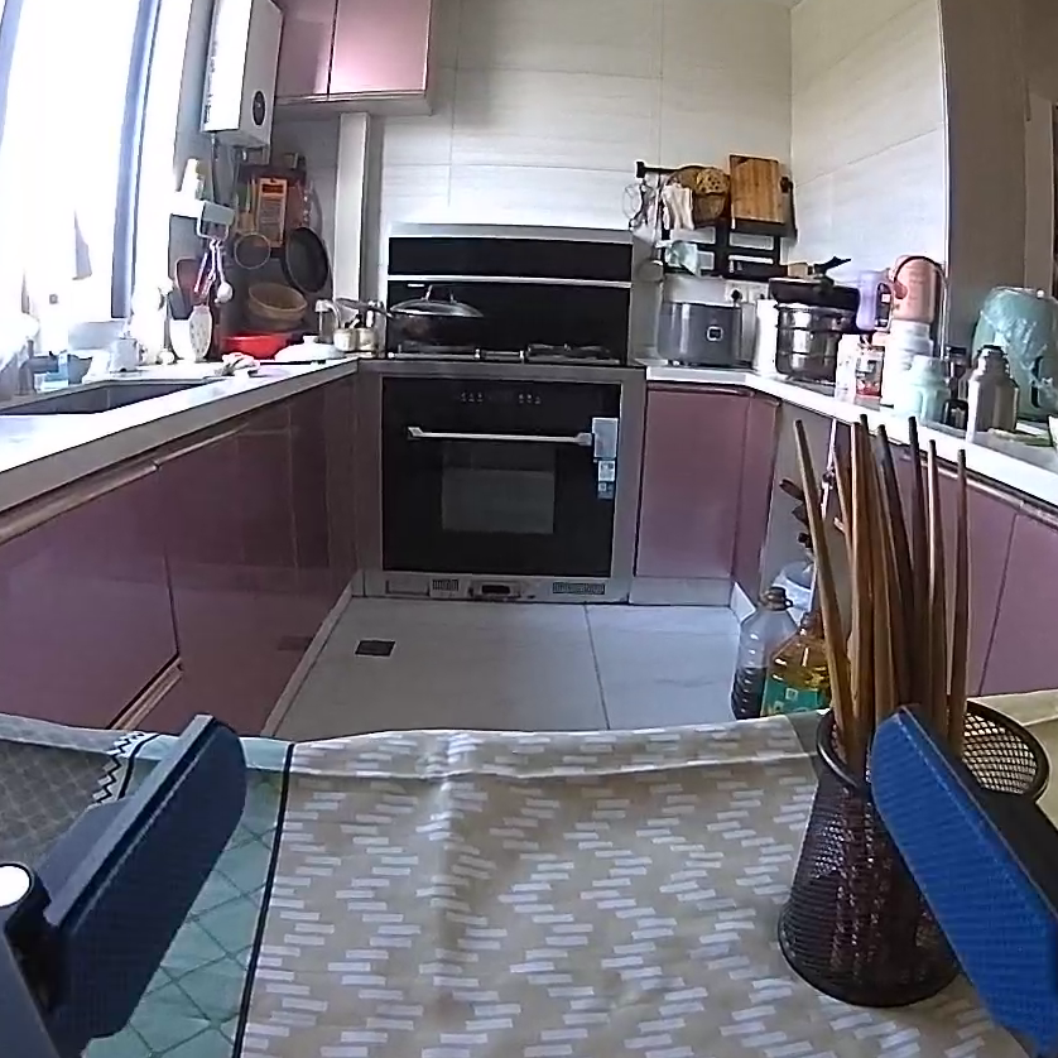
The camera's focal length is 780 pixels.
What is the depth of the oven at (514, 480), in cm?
245.1
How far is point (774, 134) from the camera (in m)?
2.718
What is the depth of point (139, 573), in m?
0.956
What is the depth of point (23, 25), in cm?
125.4
